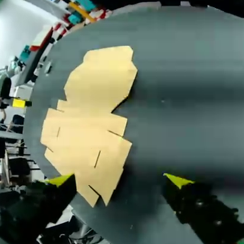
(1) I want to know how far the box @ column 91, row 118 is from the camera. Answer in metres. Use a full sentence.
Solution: The depth of the box @ column 91, row 118 is 0.303 metres.
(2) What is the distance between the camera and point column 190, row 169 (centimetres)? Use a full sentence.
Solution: From the lens, point column 190, row 169 is about 17.3 centimetres away.
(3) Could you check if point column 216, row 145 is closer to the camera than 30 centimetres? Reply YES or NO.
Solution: YES.
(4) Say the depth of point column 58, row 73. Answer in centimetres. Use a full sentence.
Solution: Looking through the camera, point column 58, row 73 is about 47.9 centimetres away.
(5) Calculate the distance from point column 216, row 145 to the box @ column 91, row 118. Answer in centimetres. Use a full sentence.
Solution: The vector from point column 216, row 145 to the box @ column 91, row 118 has a length of 27.2 centimetres.
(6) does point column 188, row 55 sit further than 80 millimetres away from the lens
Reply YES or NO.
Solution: YES.
